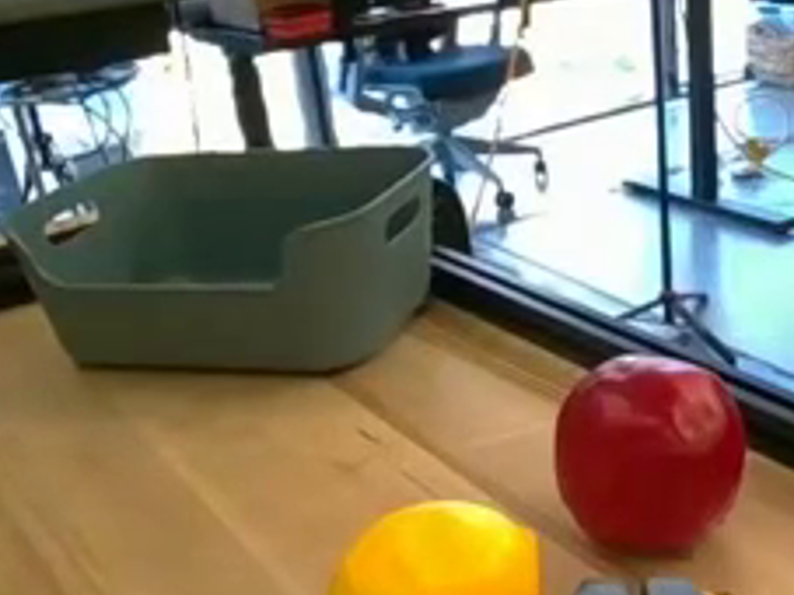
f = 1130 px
- A box must be placed so both the red fruit at pixel 652,446 and the yellow fruit at pixel 435,586 are to its right in the image. Which one should it sit just beside, the yellow fruit at pixel 435,586 or the red fruit at pixel 652,446?
= the yellow fruit
- Filling the blank in 'the red fruit at pixel 652,446 is to the ___ of the yellow fruit at pixel 435,586', which word makes it true, left or right?
= right
- If the screen darkens row by row starting at the top, which of the red fruit at pixel 652,446 or the yellow fruit at pixel 435,586 goes dark first?
= the red fruit
- If y grows downward from the top of the photo, does the red fruit at pixel 652,446 have a bigger y than the yellow fruit at pixel 435,586?
= no
